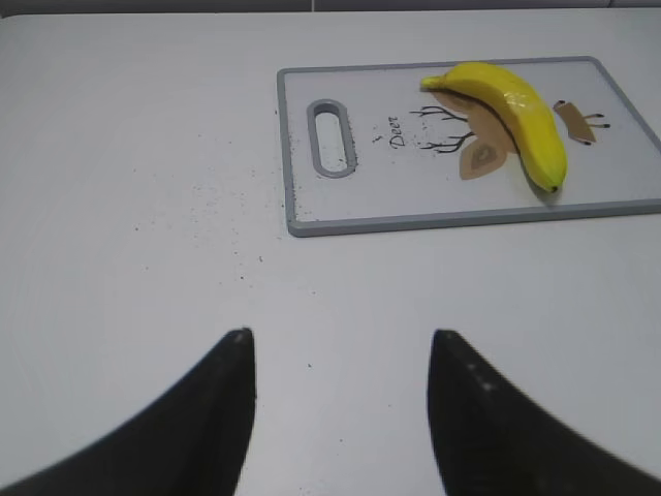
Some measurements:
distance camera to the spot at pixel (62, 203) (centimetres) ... 44.4
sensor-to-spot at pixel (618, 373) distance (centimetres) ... 34.3
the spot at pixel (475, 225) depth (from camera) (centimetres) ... 42.5
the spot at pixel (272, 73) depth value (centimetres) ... 55.8
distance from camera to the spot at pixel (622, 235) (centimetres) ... 41.7
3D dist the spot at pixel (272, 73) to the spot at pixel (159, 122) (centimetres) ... 13.4
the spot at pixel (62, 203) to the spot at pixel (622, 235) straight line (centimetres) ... 47.2
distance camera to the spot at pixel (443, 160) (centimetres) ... 46.7
